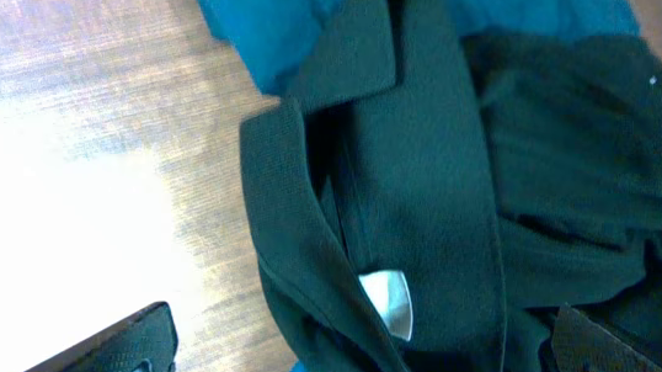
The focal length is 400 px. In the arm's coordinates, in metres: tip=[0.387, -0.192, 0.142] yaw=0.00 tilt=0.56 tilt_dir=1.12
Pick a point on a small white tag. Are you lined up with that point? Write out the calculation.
Small white tag: at (384, 283)
Spot straight below the gripper: (340, 288)
Offset right in the picture: about 0.023 m
Offset up in the picture: about -0.004 m
Picture right, in the arm's axes = (cos(yaw), sin(yaw)) = (cos(0.00), sin(0.00)) = (1.000, 0.000)
Picture up, in the arm's axes = (-sin(yaw), cos(yaw)) = (0.000, 1.000)
Move = offset right * picture right + offset up * picture up = 0.023 * (1.000, 0.000) + (-0.004) * (0.000, 1.000) = (0.023, -0.004) m
Goal = tip + move = (0.387, -0.192) + (0.023, -0.004) = (0.410, -0.196) m
Distance to move = sqrt(0.023^2 + (-0.004)^2) = 0.023 m
Lined up (within 0.02 m)? 0.023 >= 0.02, so no
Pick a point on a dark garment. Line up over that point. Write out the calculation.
Dark garment: at (485, 164)
Spot straight below the gripper: (340, 288)
Offset right in the picture: about 0.059 m
Offset up in the picture: about 0.045 m
Picture right, in the arm's axes = (cos(yaw), sin(yaw)) = (cos(0.00), sin(0.00)) = (1.000, 0.000)
Picture up, in the arm's axes = (-sin(yaw), cos(yaw)) = (0.000, 1.000)
Move = offset right * picture right + offset up * picture up = 0.059 * (1.000, 0.000) + 0.045 * (0.000, 1.000) = (0.059, 0.045) m
Goal = tip + move = (0.387, -0.192) + (0.059, 0.045) = (0.446, -0.147) m
Distance to move = sqrt(0.059^2 + 0.045^2) = 0.074 m
Already lined up (within 0.02 m)? 0.074 >= 0.02, so no
